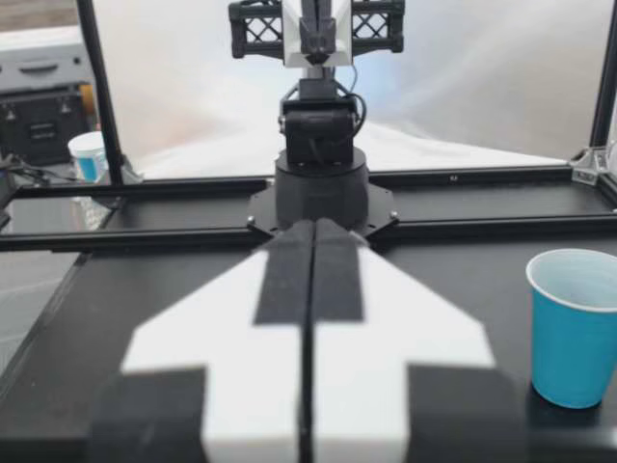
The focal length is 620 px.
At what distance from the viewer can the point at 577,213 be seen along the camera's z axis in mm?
839

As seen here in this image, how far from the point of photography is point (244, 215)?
2.943ft

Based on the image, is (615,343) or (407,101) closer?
(615,343)

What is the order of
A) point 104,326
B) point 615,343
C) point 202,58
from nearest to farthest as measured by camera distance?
point 615,343
point 104,326
point 202,58

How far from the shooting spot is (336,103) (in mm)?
708

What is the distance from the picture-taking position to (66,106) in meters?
2.233

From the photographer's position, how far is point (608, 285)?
534 millimetres

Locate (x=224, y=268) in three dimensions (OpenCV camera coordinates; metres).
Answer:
(-0.101, 0.035, 0.764)

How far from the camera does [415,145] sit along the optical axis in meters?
1.049

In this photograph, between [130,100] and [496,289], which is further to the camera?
[130,100]

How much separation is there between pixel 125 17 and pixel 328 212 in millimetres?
425

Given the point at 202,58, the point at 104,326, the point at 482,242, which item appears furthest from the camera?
the point at 202,58

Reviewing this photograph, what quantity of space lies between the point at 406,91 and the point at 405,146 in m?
0.095

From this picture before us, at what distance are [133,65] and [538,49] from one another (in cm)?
62.2

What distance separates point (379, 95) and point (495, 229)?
1.058 ft

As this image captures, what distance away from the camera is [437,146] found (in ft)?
3.429

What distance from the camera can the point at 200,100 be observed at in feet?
3.222

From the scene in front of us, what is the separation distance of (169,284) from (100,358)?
0.476 feet

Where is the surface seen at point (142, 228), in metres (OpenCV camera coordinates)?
(-0.231, -0.018, 0.870)

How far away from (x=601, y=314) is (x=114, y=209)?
0.694 m

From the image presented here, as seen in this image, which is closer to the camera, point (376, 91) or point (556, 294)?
point (556, 294)

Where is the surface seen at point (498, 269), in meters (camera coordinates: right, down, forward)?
(0.235, 0.035, 0.745)

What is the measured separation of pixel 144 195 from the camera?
38.22 inches
